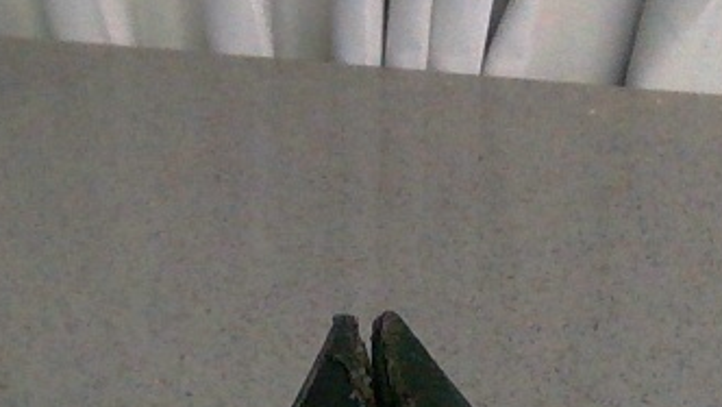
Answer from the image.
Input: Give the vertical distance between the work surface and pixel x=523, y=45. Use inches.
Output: 1.3
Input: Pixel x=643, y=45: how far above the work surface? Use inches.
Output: 1.5
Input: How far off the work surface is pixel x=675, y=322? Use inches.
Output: 0.0
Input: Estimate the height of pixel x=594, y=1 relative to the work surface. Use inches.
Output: 2.6
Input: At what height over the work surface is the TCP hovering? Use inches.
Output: 9.3
